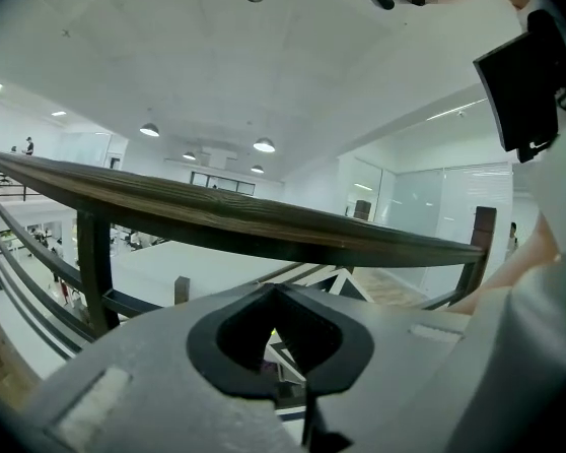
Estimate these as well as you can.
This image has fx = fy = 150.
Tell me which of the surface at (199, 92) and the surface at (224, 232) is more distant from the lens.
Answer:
The surface at (199, 92)
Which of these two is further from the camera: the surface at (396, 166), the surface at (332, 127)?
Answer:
The surface at (396, 166)
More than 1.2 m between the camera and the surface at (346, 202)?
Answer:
Yes
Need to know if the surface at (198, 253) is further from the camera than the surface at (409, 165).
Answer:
No
